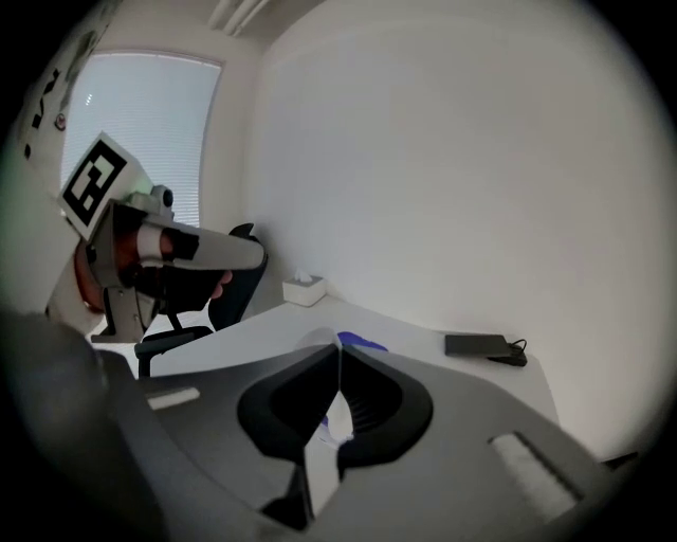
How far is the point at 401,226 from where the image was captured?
39.7 cm

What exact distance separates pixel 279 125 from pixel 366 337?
0.97 metres

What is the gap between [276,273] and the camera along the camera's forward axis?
32.46 inches

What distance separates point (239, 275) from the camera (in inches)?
29.68

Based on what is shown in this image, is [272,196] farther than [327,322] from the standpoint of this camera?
Yes

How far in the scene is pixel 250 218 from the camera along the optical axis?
3.001 ft

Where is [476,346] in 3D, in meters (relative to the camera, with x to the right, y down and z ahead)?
(0.324, 0.190, 0.285)

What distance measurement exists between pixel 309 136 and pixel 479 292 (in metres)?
0.76

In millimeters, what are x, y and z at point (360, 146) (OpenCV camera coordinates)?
(61, -359, 409)

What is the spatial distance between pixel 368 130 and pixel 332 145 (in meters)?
0.14

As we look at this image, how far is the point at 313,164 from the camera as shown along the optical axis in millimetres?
531

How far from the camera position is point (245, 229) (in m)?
0.77

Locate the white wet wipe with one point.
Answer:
(319, 461)

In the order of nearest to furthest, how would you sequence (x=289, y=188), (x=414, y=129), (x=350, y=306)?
(x=414, y=129) → (x=350, y=306) → (x=289, y=188)

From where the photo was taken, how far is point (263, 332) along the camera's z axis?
387 millimetres

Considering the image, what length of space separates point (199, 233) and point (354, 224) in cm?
43.6

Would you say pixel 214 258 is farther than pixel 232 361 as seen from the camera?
No

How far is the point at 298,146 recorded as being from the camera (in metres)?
0.56
